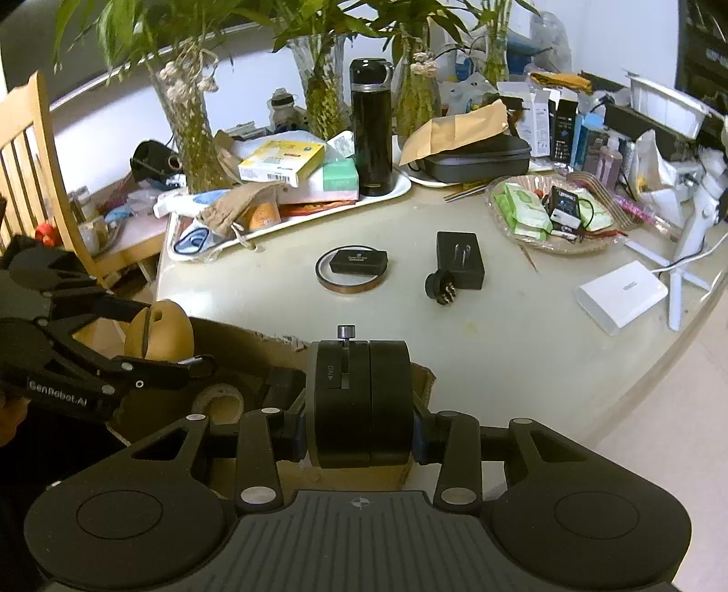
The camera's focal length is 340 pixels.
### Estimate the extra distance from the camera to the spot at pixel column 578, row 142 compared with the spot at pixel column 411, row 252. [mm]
117 millimetres

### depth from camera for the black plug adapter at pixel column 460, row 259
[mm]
392 millimetres

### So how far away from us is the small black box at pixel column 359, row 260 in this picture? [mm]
416 millimetres

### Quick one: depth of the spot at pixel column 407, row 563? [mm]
41 millimetres

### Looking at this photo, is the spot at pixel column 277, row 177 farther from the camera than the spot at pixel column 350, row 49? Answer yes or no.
No

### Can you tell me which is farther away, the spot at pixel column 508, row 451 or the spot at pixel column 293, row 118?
The spot at pixel column 293, row 118

